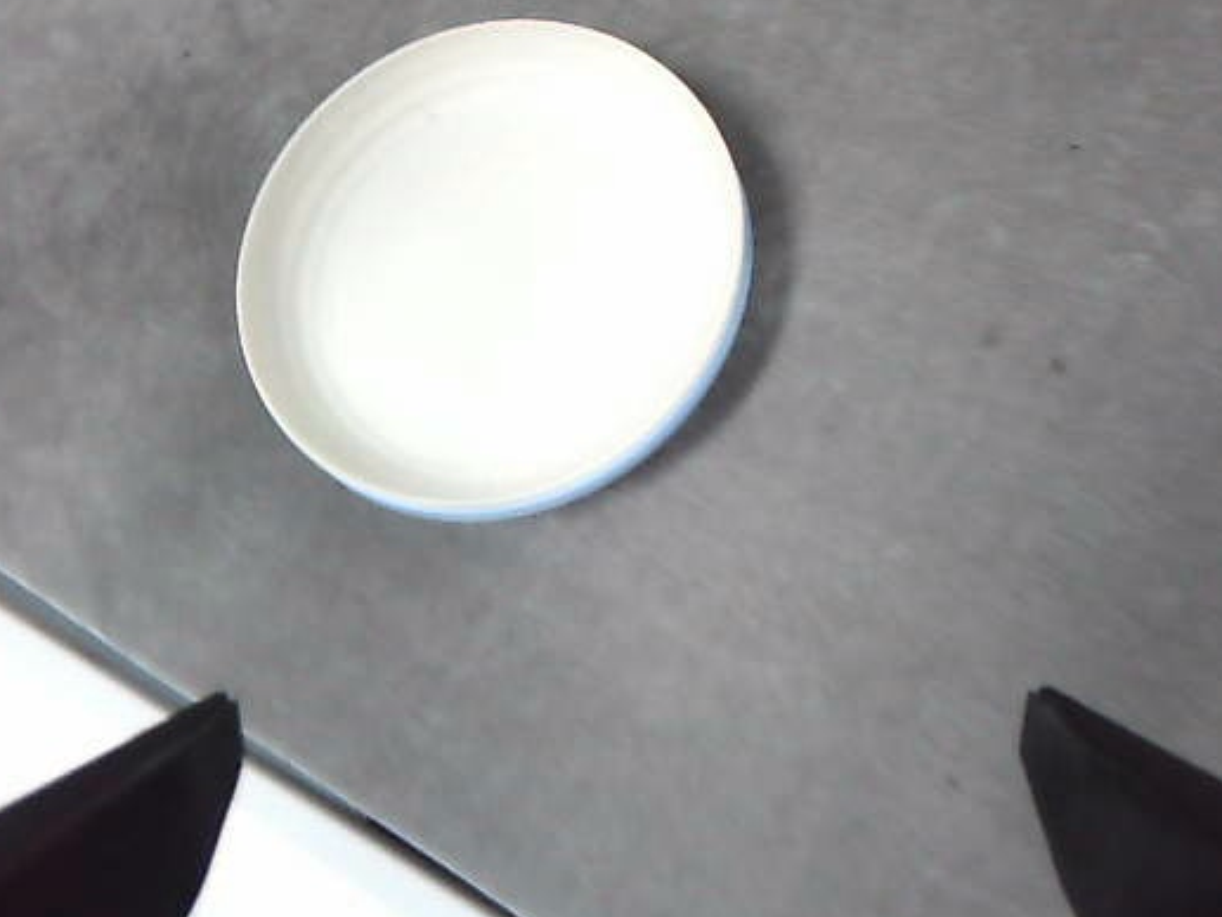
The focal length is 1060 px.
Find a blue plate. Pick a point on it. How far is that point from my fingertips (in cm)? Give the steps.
Where the fingertips would meet: pixel (639, 725), depth ≈ 12.3 cm
Blue plate: pixel (703, 376), depth ≈ 37.8 cm
Ahead = object depth − fingertip depth = 37.8 − 12.3 = 25.5 cm
Right of the fingertips ≈ 2.5 cm
Down from the fingertips ≈ -6.3 cm
Distance = √(ahead² + right² + down²) = √(25.5² + 2.5² + (-6.3)²) = 26.4 cm
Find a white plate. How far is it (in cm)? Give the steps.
Pixel: (488, 256)
Edge pixels: (307, 458), (681, 84)
Size in pixels = √((681 − 307)² + (458 − 84)²) = 529 px
Real size ≈ 20.0 cm
Distance = focal length × real size / size in pixels = 1060 × 20.0 / 529 = 40.1 cm
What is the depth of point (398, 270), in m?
0.441
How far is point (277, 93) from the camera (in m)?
0.503
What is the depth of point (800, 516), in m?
0.378
